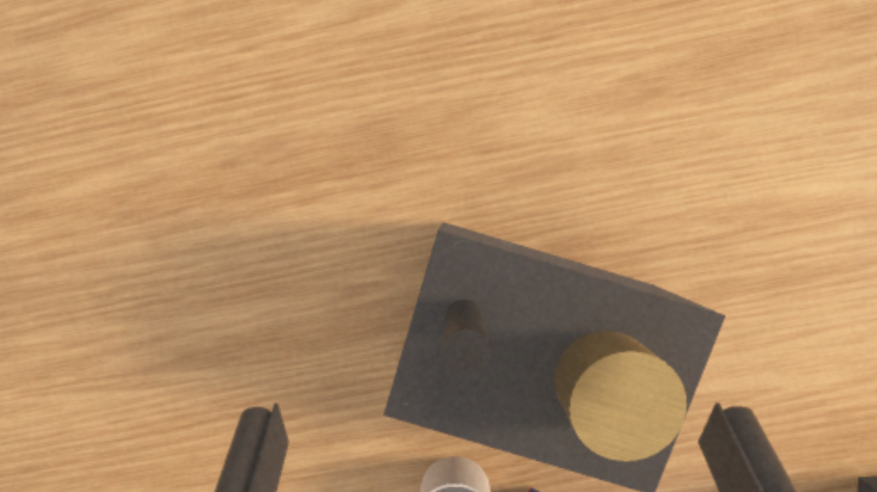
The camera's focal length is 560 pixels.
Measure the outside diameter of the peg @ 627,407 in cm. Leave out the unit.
3.3
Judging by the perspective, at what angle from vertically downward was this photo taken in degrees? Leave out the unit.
5
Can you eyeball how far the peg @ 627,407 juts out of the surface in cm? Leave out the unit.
2.6
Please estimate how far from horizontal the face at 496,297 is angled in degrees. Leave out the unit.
0
